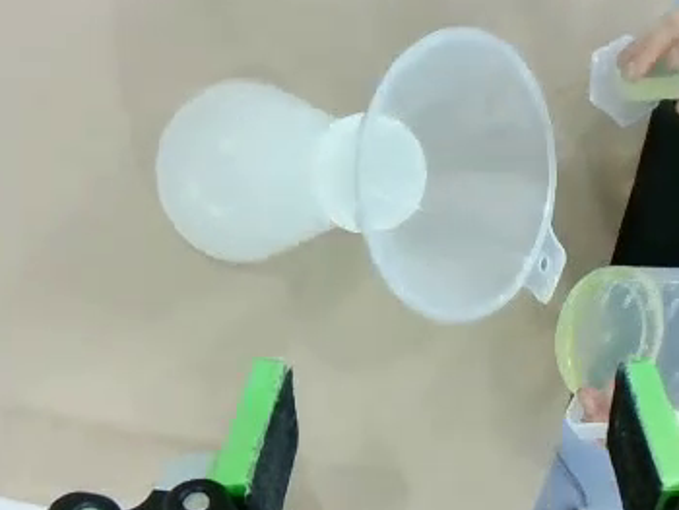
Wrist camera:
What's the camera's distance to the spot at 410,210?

0.276 m

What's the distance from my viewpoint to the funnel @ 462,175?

0.270 m

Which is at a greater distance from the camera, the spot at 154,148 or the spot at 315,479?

the spot at 315,479

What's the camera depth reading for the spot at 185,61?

0.395 m

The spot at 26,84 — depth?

0.355 m

